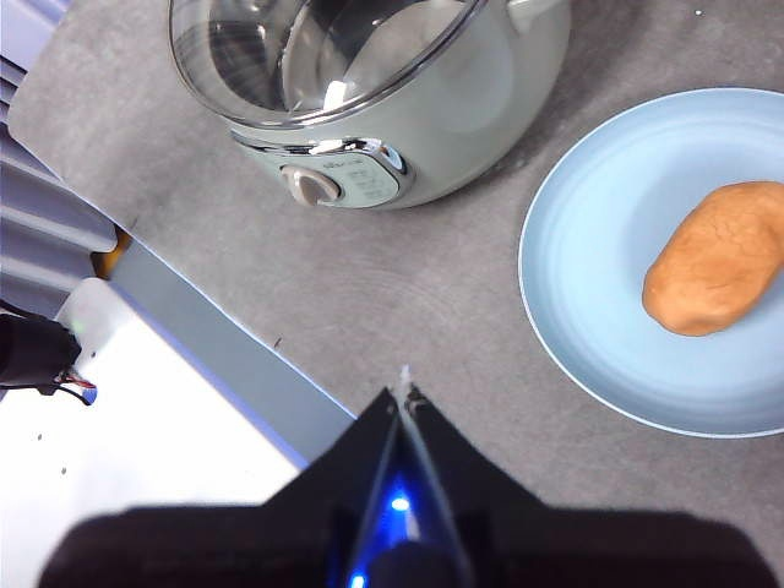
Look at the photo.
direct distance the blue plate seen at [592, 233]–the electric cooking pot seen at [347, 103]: 0.17 m
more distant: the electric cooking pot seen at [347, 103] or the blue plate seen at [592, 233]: The blue plate
